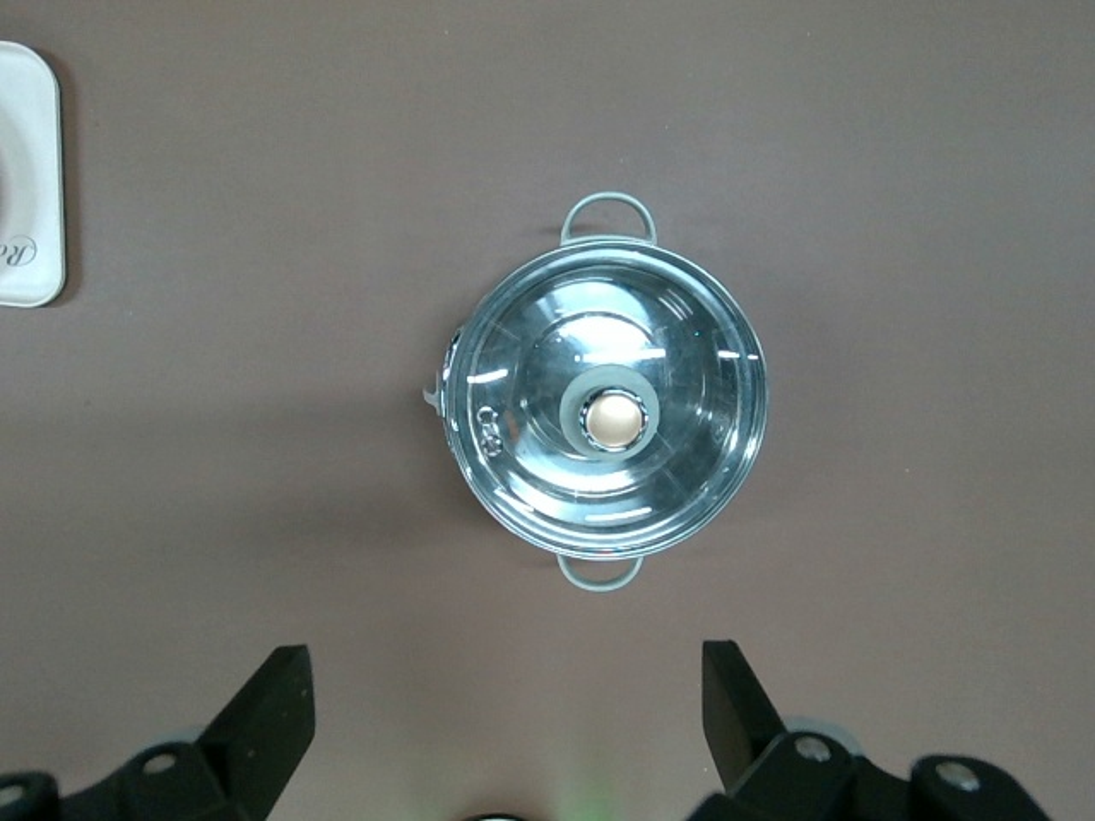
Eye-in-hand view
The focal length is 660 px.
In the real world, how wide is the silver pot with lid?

25.3 centimeters

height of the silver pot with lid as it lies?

17.9 centimeters

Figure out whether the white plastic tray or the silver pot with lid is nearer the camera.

the silver pot with lid

